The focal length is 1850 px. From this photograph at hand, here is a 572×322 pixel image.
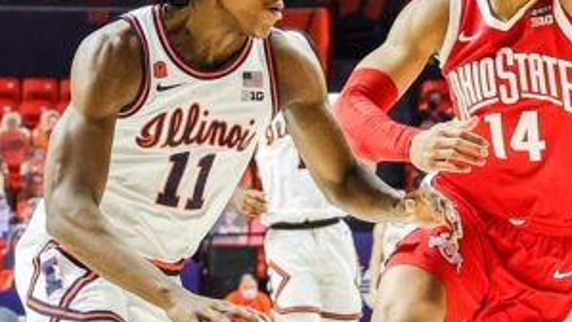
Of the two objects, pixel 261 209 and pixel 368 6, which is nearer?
pixel 261 209

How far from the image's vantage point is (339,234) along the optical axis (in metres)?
9.03

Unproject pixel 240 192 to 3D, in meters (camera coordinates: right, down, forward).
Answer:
(-0.21, 0.14, 8.38)

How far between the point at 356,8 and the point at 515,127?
69.3 ft

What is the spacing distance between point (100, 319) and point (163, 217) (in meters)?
0.38

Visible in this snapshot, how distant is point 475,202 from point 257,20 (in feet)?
3.32

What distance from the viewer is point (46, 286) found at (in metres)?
4.61

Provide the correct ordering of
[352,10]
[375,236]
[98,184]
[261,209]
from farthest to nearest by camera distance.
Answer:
[352,10]
[375,236]
[261,209]
[98,184]

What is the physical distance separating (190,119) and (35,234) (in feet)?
1.65

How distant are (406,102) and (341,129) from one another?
18.2 metres

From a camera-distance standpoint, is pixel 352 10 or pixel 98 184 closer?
pixel 98 184

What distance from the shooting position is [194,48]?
4797 mm

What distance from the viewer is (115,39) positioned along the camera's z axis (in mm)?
4662

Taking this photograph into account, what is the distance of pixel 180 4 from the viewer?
191 inches

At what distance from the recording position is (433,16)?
546 cm

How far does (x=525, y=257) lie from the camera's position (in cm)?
532

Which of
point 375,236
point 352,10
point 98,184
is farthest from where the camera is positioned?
point 352,10

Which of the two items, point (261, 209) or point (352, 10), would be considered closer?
point (261, 209)

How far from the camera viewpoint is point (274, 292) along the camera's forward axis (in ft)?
29.3

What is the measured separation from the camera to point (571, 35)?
5.33 m

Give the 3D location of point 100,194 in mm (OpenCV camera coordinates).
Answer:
(-454, 82, 4551)

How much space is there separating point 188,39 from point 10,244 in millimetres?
14462

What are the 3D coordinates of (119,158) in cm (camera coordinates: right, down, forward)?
(-42, -1, 472)
